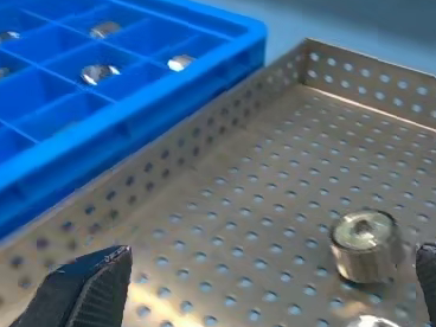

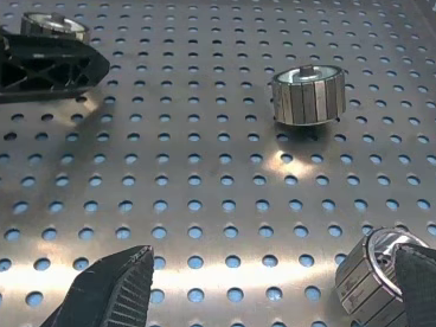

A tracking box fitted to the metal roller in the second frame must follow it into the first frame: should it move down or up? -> down
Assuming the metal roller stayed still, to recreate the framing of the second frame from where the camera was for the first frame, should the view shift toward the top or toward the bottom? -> toward the bottom
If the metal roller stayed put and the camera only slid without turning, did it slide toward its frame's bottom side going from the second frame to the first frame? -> no
